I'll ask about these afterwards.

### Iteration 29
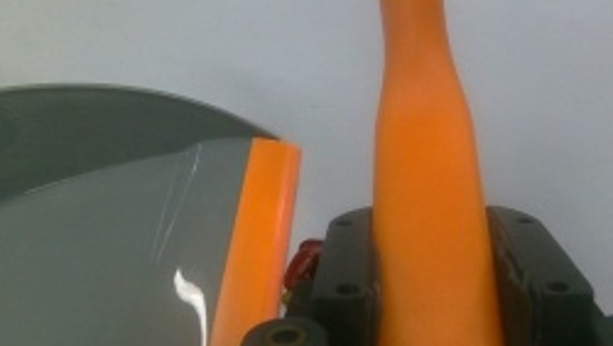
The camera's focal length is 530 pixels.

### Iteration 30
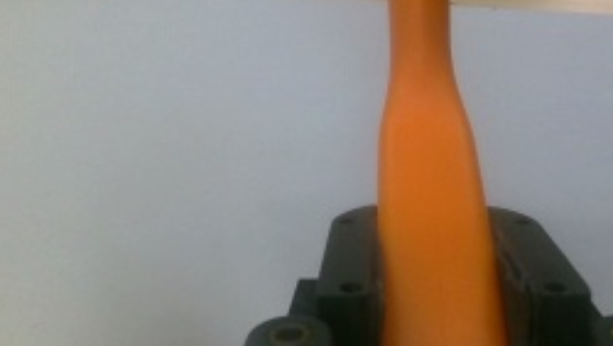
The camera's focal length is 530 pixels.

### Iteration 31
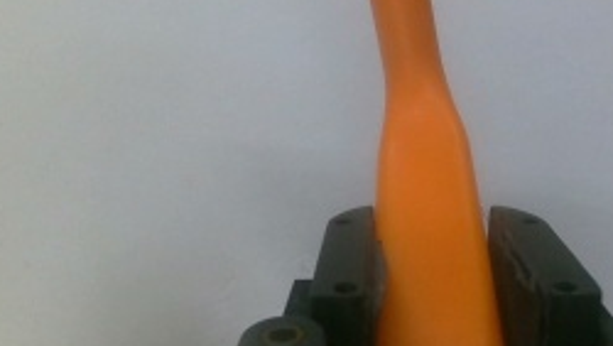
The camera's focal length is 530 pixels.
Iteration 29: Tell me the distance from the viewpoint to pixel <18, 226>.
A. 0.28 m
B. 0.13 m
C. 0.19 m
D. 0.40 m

C

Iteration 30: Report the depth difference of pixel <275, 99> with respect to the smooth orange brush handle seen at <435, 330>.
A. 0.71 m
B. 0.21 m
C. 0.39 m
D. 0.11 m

B

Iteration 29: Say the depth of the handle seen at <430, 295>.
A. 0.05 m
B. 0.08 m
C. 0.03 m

B

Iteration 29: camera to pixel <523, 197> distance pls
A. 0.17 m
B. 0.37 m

A

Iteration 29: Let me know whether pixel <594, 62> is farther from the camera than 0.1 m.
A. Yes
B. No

A

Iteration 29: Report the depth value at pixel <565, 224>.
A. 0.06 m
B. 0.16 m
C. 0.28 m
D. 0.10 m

B

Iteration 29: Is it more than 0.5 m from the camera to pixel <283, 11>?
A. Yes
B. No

B

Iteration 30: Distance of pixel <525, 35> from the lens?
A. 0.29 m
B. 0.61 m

A

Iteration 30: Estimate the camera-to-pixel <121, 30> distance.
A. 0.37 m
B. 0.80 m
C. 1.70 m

A

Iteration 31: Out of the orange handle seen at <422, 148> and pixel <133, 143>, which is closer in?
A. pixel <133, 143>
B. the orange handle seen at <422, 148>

B

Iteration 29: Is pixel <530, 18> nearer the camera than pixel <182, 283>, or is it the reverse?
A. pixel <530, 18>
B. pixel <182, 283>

B

